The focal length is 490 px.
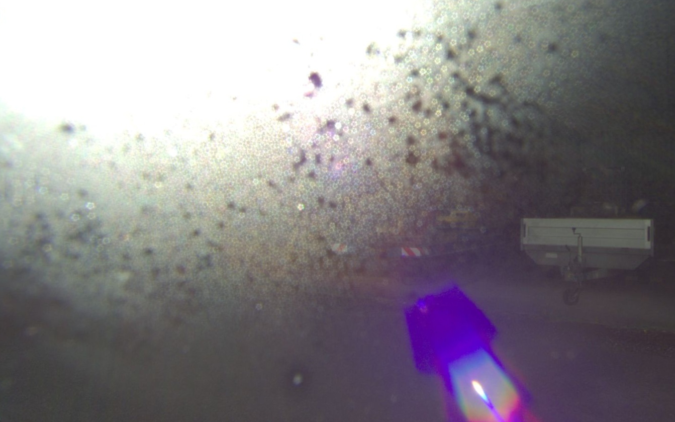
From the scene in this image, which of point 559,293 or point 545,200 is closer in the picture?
point 559,293

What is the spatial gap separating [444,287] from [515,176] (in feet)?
44.5

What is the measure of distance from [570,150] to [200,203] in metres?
16.5

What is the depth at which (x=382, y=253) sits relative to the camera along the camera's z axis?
8.61 metres

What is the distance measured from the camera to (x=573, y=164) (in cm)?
1901

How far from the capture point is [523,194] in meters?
16.0

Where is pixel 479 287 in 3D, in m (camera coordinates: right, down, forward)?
(2.43, 1.25, 8.32)

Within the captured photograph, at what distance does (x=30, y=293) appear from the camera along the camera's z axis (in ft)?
28.2

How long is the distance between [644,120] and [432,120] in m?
7.45

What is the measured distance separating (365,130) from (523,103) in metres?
6.46

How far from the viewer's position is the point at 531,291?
789 centimetres

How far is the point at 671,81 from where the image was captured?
510 inches

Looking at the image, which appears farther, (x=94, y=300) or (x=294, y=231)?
(x=294, y=231)

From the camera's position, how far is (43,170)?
59.8 feet

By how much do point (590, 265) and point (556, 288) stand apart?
936 millimetres

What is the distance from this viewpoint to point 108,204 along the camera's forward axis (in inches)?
695

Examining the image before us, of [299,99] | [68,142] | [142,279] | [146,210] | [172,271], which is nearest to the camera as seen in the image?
[142,279]

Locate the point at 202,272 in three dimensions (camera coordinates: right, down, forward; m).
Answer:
(-2.83, 1.23, 10.65)

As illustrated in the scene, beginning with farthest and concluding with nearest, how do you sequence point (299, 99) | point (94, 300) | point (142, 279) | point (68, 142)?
1. point (68, 142)
2. point (299, 99)
3. point (142, 279)
4. point (94, 300)

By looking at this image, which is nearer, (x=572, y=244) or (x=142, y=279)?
(x=572, y=244)

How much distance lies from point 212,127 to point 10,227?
31.3ft

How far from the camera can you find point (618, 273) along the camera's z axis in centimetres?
742

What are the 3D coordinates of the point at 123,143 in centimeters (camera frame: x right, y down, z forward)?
(-1153, -354, 2753)
